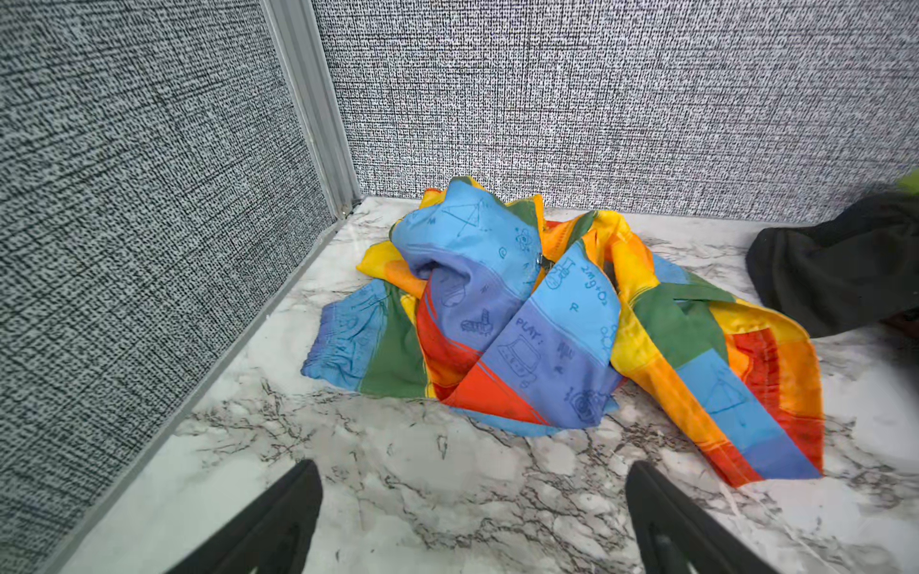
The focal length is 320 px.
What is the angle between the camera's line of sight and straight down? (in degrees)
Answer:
about 48°
